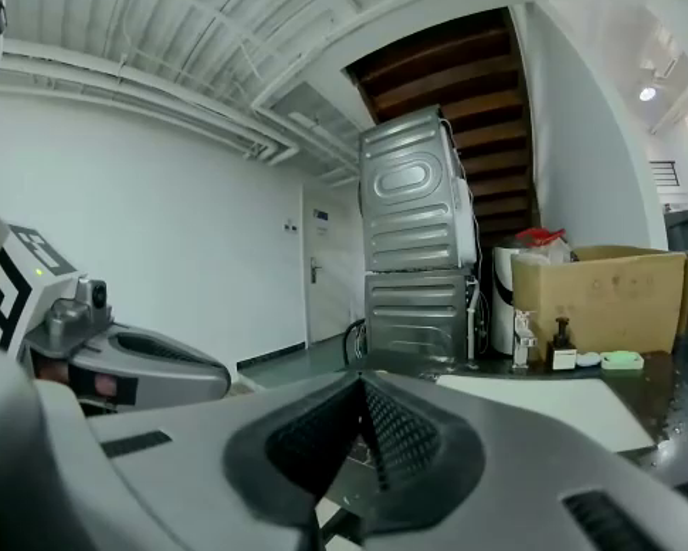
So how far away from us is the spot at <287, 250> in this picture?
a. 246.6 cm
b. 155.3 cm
a
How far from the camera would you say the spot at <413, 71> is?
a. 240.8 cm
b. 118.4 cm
b
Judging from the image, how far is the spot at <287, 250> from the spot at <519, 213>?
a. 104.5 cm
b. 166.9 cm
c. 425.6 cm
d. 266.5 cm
d
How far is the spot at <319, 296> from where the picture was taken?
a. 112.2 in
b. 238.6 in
a
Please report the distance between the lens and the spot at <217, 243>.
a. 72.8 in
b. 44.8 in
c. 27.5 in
a
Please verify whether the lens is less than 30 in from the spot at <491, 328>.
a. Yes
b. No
b
